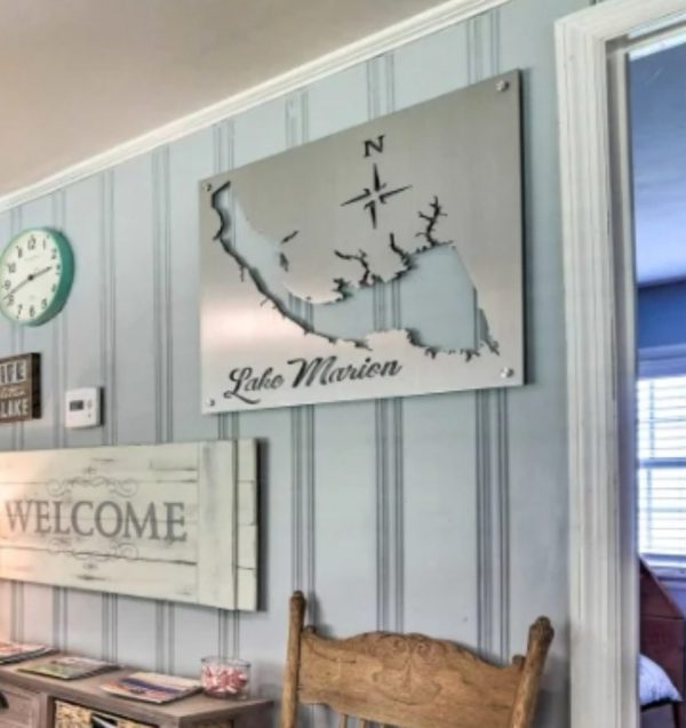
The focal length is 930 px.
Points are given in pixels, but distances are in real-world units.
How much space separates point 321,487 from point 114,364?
0.82m

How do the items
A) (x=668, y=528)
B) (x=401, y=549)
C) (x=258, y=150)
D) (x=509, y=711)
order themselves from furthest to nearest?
1. (x=668, y=528)
2. (x=258, y=150)
3. (x=401, y=549)
4. (x=509, y=711)

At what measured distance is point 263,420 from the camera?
2.15 m

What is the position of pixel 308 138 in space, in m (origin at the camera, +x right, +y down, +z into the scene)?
(-0.08, -0.51, 2.12)

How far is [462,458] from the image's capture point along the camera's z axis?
5.87ft

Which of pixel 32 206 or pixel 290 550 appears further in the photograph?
pixel 32 206

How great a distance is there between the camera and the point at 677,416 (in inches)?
182

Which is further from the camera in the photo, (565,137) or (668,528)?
(668,528)

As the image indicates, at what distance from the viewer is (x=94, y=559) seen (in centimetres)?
248

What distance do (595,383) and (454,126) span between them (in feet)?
1.94

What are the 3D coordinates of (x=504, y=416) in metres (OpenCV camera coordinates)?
(0.30, 0.10, 1.73)

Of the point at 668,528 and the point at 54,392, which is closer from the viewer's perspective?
the point at 54,392

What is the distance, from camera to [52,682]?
2146 millimetres

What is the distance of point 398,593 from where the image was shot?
1864mm

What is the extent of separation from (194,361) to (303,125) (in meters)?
0.63

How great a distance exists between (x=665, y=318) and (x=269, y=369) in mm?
3073

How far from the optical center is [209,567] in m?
2.18

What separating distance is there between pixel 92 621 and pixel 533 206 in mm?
1637

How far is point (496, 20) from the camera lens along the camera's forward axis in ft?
5.89

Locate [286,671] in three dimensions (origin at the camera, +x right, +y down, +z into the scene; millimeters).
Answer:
(-116, 629, 1907)

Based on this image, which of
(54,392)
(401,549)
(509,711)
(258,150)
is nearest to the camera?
(509,711)

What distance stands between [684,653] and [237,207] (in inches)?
111

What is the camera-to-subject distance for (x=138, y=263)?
250 centimetres
